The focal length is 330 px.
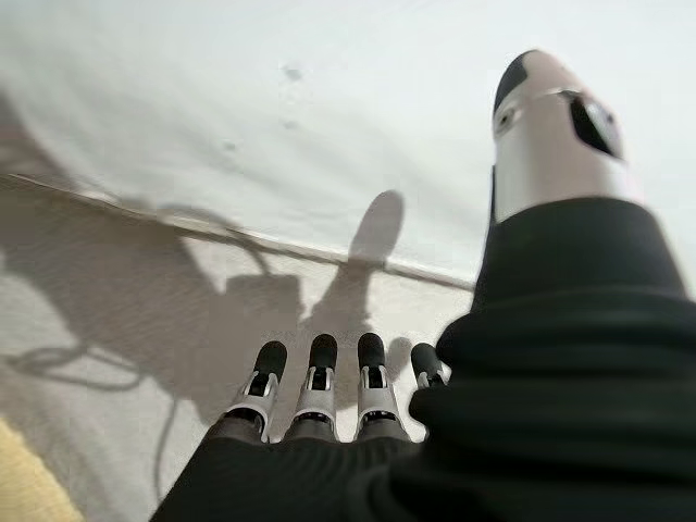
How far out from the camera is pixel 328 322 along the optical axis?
13.6 centimetres

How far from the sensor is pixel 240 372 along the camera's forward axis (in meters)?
0.143
